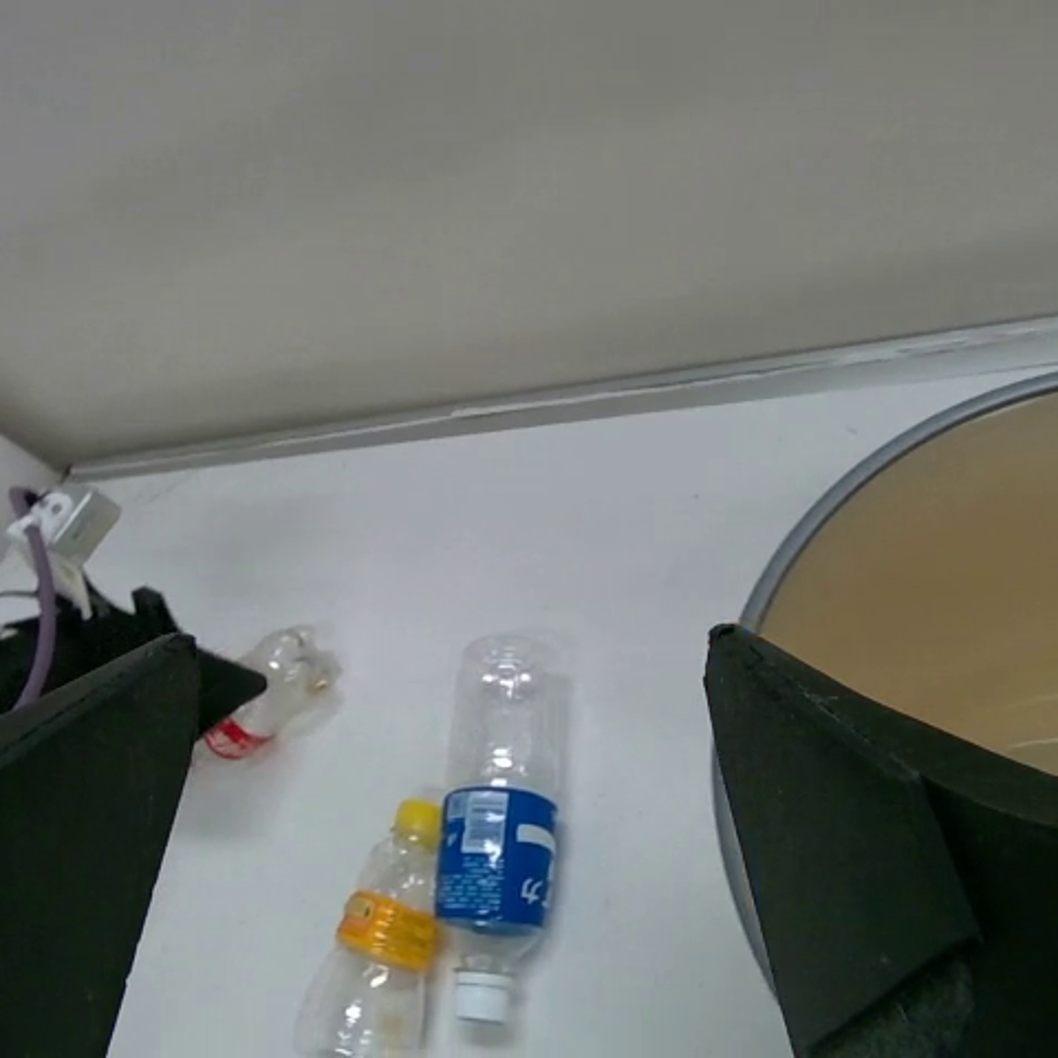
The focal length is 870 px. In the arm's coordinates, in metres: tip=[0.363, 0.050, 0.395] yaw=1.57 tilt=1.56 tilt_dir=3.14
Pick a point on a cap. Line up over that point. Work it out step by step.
Cap: at (481, 992)
Where the gripper would land: (793, 1022)
Error right in the image ~ -0.144 m
Error up in the image ~ 0.019 m
Image right, in the arm's axes = (cos(yaw), sin(yaw)) = (cos(1.57), sin(1.57)) = (0.001, 1.000)
Image up, in the arm's axes = (-sin(yaw), cos(yaw)) = (-1.000, 0.001)
Move = error right * image right + error up * image up = -0.144 * (0.001, 1.000) + 0.019 * (-1.000, 0.001) = (-0.019, -0.144) m
Target = tip + move = (0.363, 0.050) + (-0.019, -0.144) = (0.344, -0.094) m
Length of the move = sqrt((-0.019)**2 + (-0.144)**2) = 0.145 m
Lined up already (within 0.02 m)? 0.145 >= 0.02, so no
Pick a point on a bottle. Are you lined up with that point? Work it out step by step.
Bottle: at (510, 726)
Where the gripper would land: (793, 1022)
Error right in the image ~ -0.121 m
Error up in the image ~ 0.161 m
Image right, in the arm's axes = (cos(yaw), sin(yaw)) = (cos(1.57), sin(1.57)) = (0.001, 1.000)
Image up, in the arm's axes = (-sin(yaw), cos(yaw)) = (-1.000, 0.001)
Move = error right * image right + error up * image up = -0.121 * (0.001, 1.000) + 0.161 * (-1.000, 0.001) = (-0.161, -0.121) m
Target = tip + move = (0.363, 0.050) + (-0.161, -0.121) = (0.202, -0.071) m
Length of the move = sqrt((-0.161)**2 + (-0.121)**2) = 0.201 m
Lined up (within 0.02 m)? 0.201 >= 0.02, so no
